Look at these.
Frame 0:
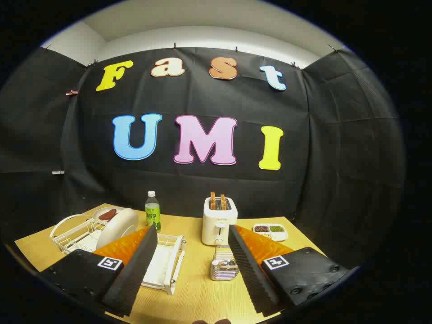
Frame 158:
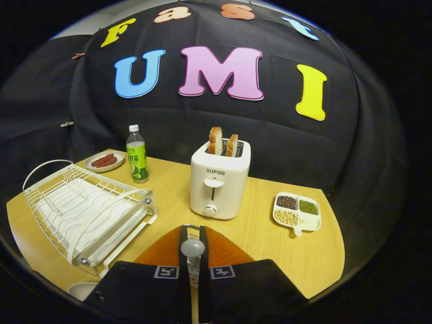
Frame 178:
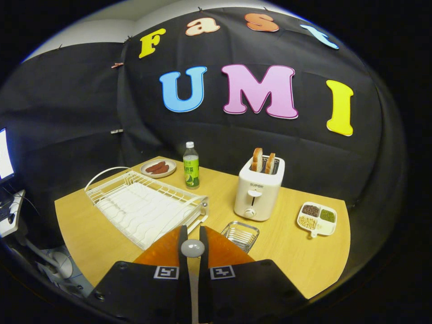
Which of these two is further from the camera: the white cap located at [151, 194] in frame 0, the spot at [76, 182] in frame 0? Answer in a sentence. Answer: The more distant is the spot at [76, 182] in frame 0.
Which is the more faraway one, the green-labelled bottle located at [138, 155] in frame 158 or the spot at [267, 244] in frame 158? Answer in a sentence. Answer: I think the green-labelled bottle located at [138, 155] in frame 158.
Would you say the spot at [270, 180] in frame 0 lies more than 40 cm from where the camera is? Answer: yes
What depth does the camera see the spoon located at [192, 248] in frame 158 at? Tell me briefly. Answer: 8.8 cm from the camera.
